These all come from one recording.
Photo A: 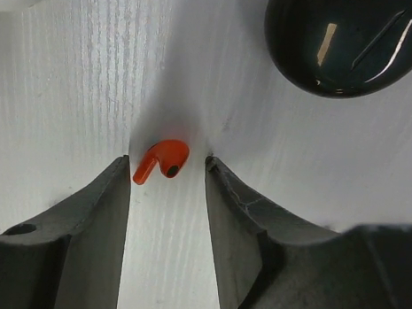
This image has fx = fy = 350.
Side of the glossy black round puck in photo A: right.
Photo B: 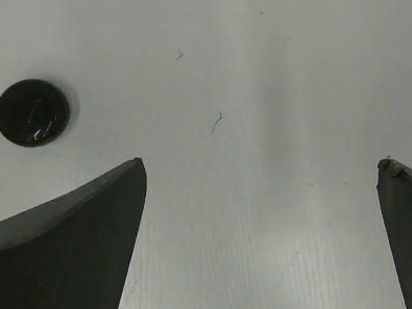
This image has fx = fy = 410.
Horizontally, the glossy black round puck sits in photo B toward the left.
